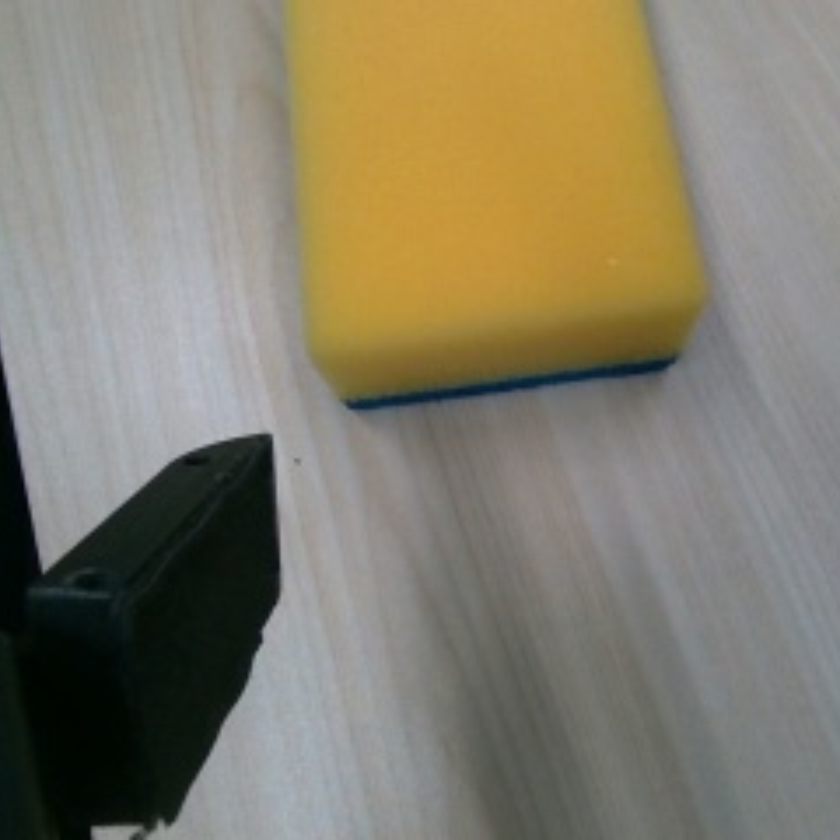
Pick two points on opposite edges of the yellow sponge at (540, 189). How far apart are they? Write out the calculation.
Real size ~ 6.9 cm
Edges: (297, 205), (682, 180)
Apparent size = sqrt((682 - 297)**2 + (205 - 180)**2) = 386 px
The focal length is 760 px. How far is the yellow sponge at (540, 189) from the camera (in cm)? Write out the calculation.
Distance from the camera = focal length * real size / apparent size = 760 * 6.9 / 386 = 13.6 cm
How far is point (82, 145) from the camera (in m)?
0.179
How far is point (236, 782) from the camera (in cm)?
14.2
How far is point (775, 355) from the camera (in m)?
0.160
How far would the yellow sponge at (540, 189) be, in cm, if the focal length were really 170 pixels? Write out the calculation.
Distance from the camera = focal length * real size / apparent size = 170 * 6.9 / 386 = 3.0 cm
